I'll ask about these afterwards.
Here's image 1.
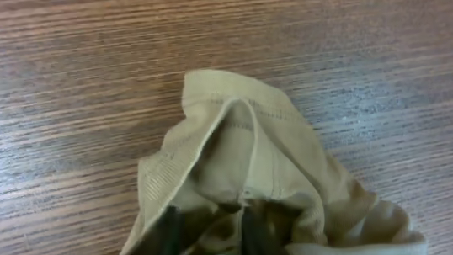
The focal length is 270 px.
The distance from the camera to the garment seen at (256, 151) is 9.5cm.
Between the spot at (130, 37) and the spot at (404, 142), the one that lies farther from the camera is the spot at (404, 142).
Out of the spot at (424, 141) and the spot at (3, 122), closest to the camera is the spot at (3, 122).
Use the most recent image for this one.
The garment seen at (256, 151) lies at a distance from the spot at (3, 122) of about 9.3cm.
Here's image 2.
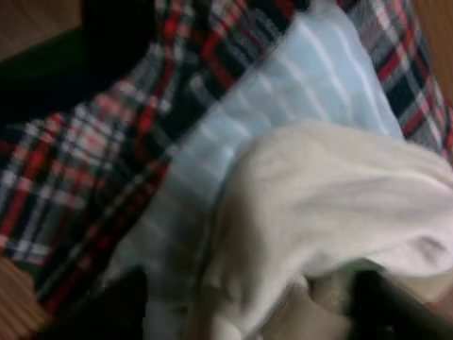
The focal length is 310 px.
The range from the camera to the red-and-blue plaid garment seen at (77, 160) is 15.0cm.
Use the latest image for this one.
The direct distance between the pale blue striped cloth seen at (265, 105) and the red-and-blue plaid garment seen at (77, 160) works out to 9.1cm.
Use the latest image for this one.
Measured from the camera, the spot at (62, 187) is 14.8cm away.
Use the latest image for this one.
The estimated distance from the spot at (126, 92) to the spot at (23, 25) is 10.4cm.
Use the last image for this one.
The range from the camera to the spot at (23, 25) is 20.0cm.
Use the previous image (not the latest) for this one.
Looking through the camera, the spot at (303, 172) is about 10.3cm away.
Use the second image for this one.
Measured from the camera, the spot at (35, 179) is 14.2cm away.
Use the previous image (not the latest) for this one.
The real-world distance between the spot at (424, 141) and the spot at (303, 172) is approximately 7.6cm.
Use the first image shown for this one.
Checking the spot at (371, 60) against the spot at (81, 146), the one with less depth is the spot at (81, 146).
